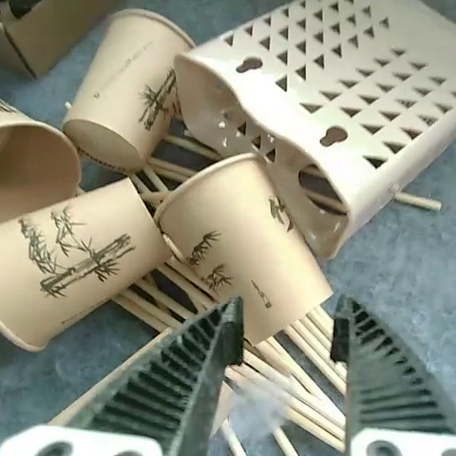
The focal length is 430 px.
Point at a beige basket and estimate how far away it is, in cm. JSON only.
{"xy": [355, 89], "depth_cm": 24.7}
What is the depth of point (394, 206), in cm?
30.2
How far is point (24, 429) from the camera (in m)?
0.237
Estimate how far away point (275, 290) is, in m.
0.209
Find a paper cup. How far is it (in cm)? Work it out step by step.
Pixel: (226, 222)
Edges: (199, 173), (290, 322)
Size in the image = sqrt((290 - 199)^2 + (322 - 173)^2) = 175 px
Real size ≈ 8.6 cm
Distance from the camera = focal length * real size / size in the image = 430 * 8.6 / 175 = 21.1 cm
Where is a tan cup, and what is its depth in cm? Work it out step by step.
Pixel: (41, 270)
Edges: (37, 211), (92, 309)
Size in the image = sqrt((92 - 37)^2 + (309 - 211)^2) = 112 px
Real size ≈ 5.8 cm
Distance from the camera = focal length * real size / size in the image = 430 * 5.8 / 112 = 22.3 cm
